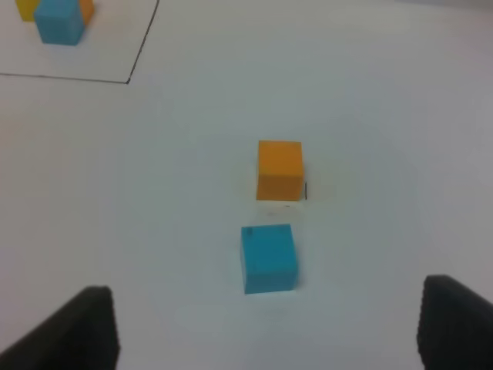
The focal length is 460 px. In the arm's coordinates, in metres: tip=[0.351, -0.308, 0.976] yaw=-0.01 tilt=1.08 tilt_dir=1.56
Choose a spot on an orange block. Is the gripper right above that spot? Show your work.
Orange block: pixel (281, 175)
Going straight down, the gripper lands: below the picture
Offset right in the picture: about 0.029 m
Offset up in the picture: about 0.213 m
Picture right, in the arm's axes = (cos(yaw), sin(yaw)) = (cos(-0.01), sin(-0.01)) = (1.000, -0.010)
Picture up, in the arm's axes = (-sin(yaw), cos(yaw)) = (0.010, 1.000)
Move = offset right * picture right + offset up * picture up = 0.029 * (1.000, -0.010) + 0.213 * (0.010, 1.000) = (0.031, 0.213) m
Goal = tip + move = (0.351, -0.308) + (0.031, 0.213) = (0.382, -0.095) m
Length of the move = sqrt(0.031^2 + 0.213^2) = 0.215 m
Lined up (within 0.02 m)? 0.215 >= 0.02, so no
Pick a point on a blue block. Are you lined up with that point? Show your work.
Blue block: pixel (269, 262)
Going straight down, the gripper lands: below the picture
Offset right in the picture: about 0.016 m
Offset up in the picture: about 0.128 m
Picture right, in the arm's axes = (cos(yaw), sin(yaw)) = (cos(-0.01), sin(-0.01)) = (1.000, -0.010)
Picture up, in the arm's axes = (-sin(yaw), cos(yaw)) = (0.010, 1.000)
Move = offset right * picture right + offset up * picture up = 0.016 * (1.000, -0.010) + 0.128 * (0.010, 1.000) = (0.017, 0.128) m
Goal = tip + move = (0.351, -0.308) + (0.017, 0.128) = (0.368, -0.180) m
Length of the move = sqrt(0.017^2 + 0.128^2) = 0.129 m
Lined up (within 0.02 m)? 0.129 >= 0.02, so no
